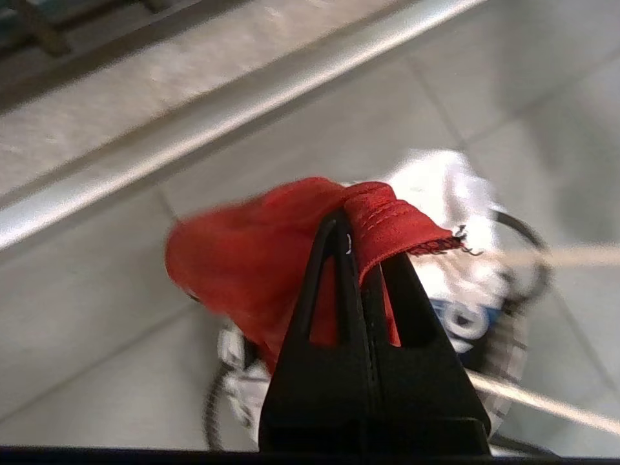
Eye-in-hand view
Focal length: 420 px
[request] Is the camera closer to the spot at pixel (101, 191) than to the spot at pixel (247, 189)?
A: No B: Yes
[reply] B: Yes
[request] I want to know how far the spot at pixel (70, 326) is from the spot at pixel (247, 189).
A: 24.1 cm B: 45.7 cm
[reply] B: 45.7 cm
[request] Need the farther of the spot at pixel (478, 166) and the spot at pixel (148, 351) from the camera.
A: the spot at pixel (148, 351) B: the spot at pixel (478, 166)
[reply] B: the spot at pixel (478, 166)
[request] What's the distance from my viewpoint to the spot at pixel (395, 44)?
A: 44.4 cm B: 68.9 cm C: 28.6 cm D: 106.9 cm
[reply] D: 106.9 cm
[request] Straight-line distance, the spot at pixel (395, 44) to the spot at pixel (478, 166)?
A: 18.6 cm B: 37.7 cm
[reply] B: 37.7 cm
